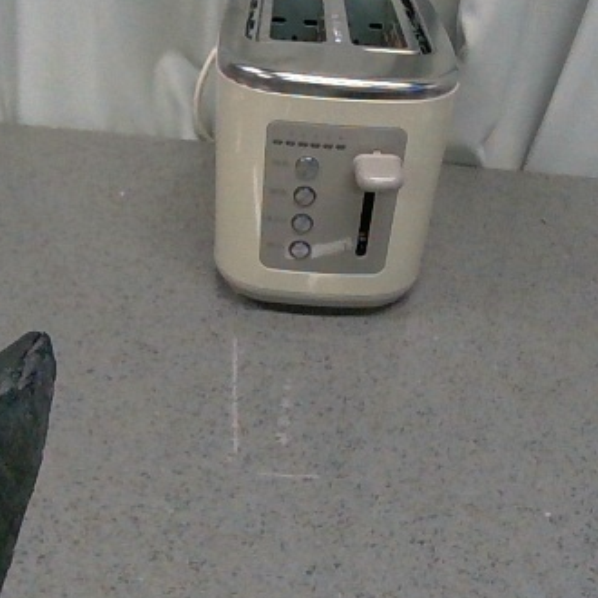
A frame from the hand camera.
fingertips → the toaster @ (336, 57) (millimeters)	350
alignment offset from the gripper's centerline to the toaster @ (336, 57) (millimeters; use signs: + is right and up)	[23, -61]
